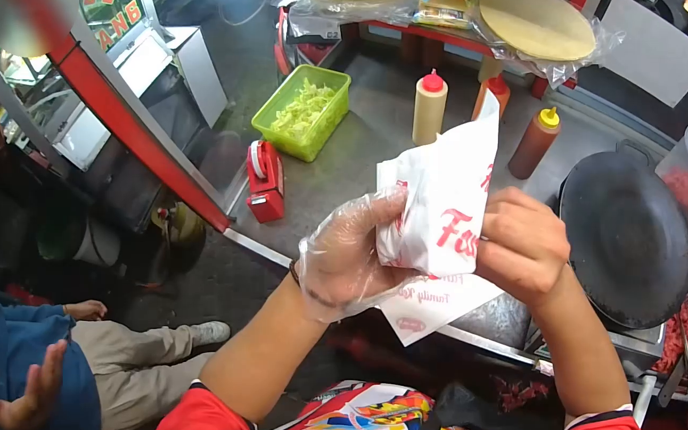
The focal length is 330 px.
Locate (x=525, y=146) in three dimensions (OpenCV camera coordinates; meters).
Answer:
(0.351, -0.139, 0.560)

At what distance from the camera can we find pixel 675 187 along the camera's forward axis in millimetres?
526

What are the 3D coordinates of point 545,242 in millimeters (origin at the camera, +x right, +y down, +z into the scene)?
(137, 19, 193)

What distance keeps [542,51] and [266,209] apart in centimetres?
56.9

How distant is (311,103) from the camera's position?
75.0cm

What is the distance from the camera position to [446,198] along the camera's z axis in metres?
0.19

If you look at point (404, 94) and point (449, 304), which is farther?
point (404, 94)

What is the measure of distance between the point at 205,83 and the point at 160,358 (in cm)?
147.1

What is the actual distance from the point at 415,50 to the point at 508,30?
416 millimetres

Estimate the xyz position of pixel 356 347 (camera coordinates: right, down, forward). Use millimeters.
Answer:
(30, 440, 1027)

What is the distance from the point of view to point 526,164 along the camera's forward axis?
0.60 m

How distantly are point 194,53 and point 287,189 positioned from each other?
53.22 inches

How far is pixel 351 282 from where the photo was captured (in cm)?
28.3

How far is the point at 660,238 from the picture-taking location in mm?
394

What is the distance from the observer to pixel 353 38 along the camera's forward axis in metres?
0.87

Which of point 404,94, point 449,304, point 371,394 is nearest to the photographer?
point 371,394

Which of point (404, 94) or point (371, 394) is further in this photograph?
point (404, 94)

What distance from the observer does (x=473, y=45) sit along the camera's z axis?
0.48m

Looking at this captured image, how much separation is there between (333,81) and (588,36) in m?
0.57

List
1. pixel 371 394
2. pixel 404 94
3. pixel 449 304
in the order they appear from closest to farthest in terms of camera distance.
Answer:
pixel 371 394, pixel 449 304, pixel 404 94

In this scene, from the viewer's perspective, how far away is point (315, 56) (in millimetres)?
1189

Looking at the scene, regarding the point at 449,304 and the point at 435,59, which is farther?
the point at 435,59

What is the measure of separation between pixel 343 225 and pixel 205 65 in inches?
71.69
